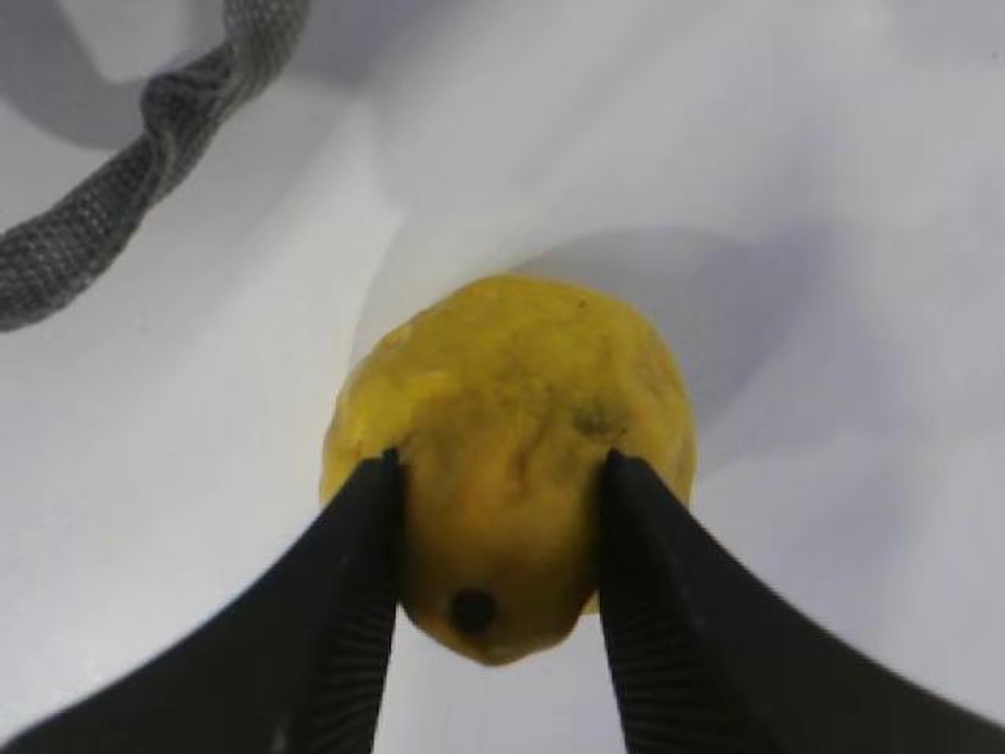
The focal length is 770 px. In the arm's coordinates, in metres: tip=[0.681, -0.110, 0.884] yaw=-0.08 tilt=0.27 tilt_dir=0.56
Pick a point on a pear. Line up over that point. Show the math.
Pear: at (511, 448)
Spot straight below the gripper: (498, 510)
Gap right in the picture: about 0.001 m
Gap up in the picture: about 0.012 m
Picture right, in the arm's axes = (cos(yaw), sin(yaw)) = (cos(-0.08), sin(-0.08)) = (0.997, -0.080)
Picture up, in the arm's axes = (-sin(yaw), cos(yaw)) = (0.080, 0.997)
Move = gap right * picture right + gap up * picture up = 0.001 * (0.997, -0.080) + 0.012 * (0.080, 0.997) = (0.002, 0.012) m
Goal = tip + move = (0.681, -0.110) + (0.002, 0.012) = (0.683, -0.098) m
Distance to move = sqrt(0.002^2 + 0.012^2) = 0.012 m
Lined up to begin with (within 0.02 m)? 0.012 < 0.02, so yes
